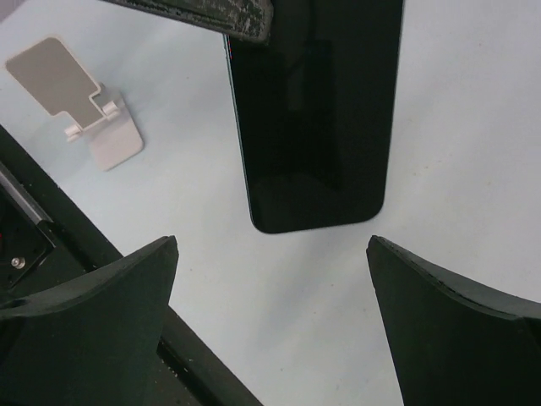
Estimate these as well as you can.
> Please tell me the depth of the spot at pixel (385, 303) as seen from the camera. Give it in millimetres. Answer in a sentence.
The spot at pixel (385, 303) sits 125 millimetres from the camera.
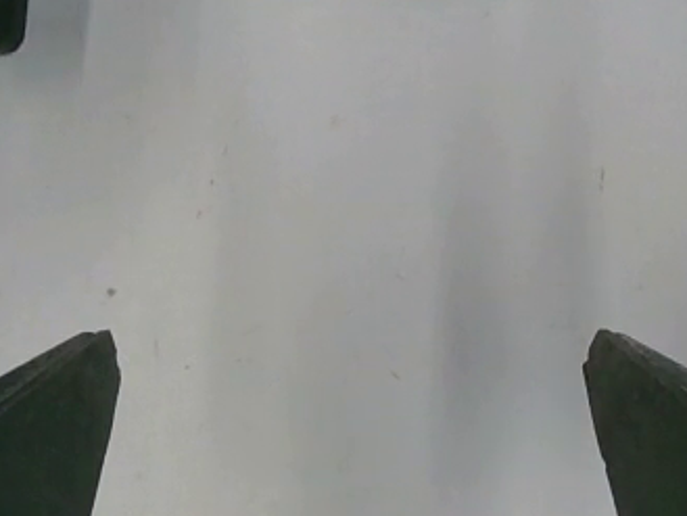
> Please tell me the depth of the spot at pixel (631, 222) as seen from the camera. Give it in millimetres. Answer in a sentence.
The spot at pixel (631, 222) sits 319 millimetres from the camera.
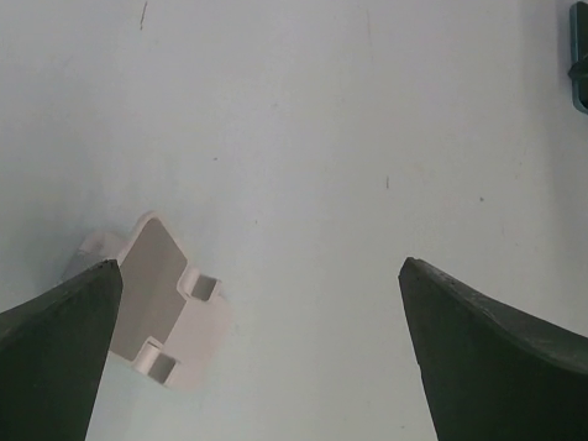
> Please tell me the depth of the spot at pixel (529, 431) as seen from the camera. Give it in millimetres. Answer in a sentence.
The spot at pixel (529, 431) sits 79 millimetres from the camera.
